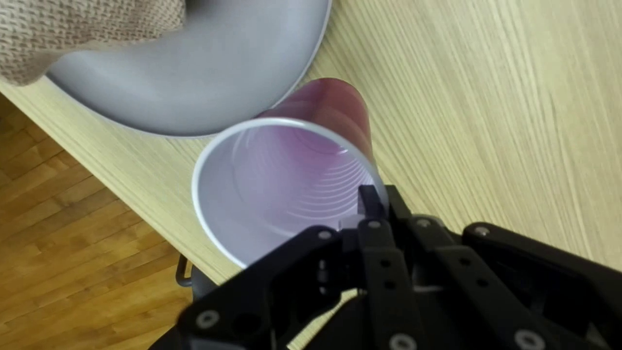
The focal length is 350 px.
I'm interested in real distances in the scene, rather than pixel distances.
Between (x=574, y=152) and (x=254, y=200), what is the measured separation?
1.027ft

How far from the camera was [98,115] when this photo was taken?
1.039 feet

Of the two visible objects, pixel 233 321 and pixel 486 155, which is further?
pixel 486 155

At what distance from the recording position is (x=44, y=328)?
5.523ft

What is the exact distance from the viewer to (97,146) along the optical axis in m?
0.349

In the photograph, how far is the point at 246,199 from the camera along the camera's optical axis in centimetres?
19.3

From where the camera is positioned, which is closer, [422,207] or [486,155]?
[486,155]

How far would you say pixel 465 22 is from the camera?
28.1 centimetres

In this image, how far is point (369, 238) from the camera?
0.375ft

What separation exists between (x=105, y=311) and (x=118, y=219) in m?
0.573

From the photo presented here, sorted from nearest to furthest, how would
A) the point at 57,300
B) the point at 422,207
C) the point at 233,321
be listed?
1. the point at 233,321
2. the point at 422,207
3. the point at 57,300

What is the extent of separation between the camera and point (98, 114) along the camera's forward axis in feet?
1.039

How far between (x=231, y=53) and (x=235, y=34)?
16 mm

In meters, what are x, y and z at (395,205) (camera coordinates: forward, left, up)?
(0.145, -0.033, -0.014)

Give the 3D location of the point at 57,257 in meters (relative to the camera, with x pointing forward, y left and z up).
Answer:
(1.441, 1.043, -0.353)

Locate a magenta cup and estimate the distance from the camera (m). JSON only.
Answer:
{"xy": [286, 189], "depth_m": 0.216}

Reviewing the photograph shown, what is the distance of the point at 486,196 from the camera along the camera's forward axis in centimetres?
36.4

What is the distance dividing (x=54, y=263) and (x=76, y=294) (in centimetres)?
18.9
